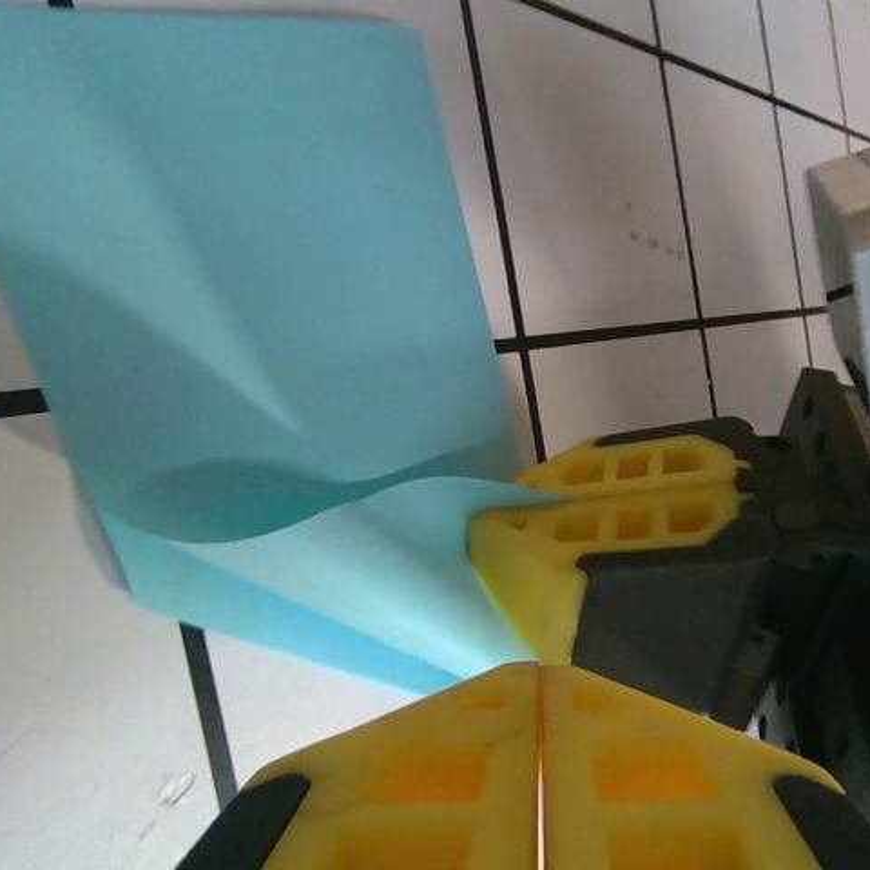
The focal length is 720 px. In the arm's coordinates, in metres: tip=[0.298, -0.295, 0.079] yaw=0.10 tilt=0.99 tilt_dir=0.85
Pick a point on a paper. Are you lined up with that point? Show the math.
Paper: at (212, 203)
Spot straight below the gripper: (273, 649)
Error right in the picture ≈ -0.019 m
Error up in the picture ≈ 0.084 m
Picture right, in the arm's axes = (cos(yaw), sin(yaw)) = (cos(0.10), sin(0.10)) = (0.995, 0.100)
Picture up, in the arm's axes = (-sin(yaw), cos(yaw)) = (-0.100, 0.995)
Move = error right * picture right + error up * picture up = -0.019 * (0.995, 0.100) + 0.084 * (-0.100, 0.995) = (-0.027, 0.082) m
New position = tip + move = (0.298, -0.295) + (-0.027, 0.082) = (0.271, -0.213) m
Length of the move = sqrt((-0.027)^2 + 0.082^2) = 0.086 m
Lined up (within 0.02 m)? 0.086 >= 0.02, so no
